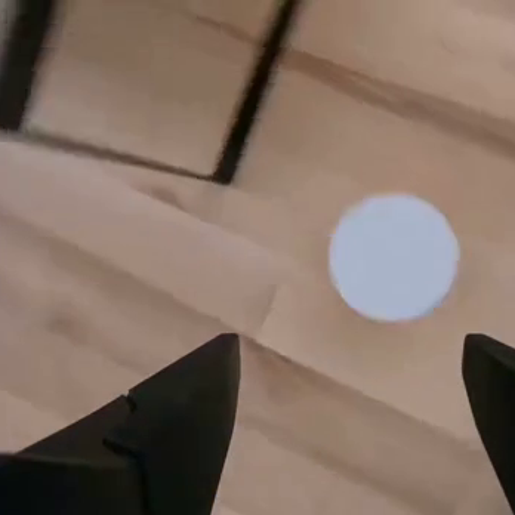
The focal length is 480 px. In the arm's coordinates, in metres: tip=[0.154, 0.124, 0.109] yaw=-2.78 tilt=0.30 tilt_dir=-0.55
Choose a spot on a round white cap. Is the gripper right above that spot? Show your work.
Round white cap: at (392, 255)
Spot straight below the gripper: (372, 301)
Error right in the picture ≈ 0.006 m
Error up in the picture ≈ 0.017 m
Picture right, in the arm's axes = (cos(yaw), sin(yaw)) = (cos(-2.78), sin(-2.78)) = (-0.935, -0.354)
Picture up, in the arm's axes = (-sin(yaw), cos(yaw)) = (0.354, -0.935)
Move = error right * picture right + error up * picture up = 0.006 * (-0.935, -0.354) + 0.017 * (0.354, -0.935) = (0.000, -0.018) m
New position = tip + move = (0.154, 0.124) + (0.000, -0.018) = (0.154, 0.106) m
Distance to move = sqrt(0.000^2 + (-0.018)^2) = 0.018 m
Lined up (within 0.02 m)? 0.018 < 0.02, so yes
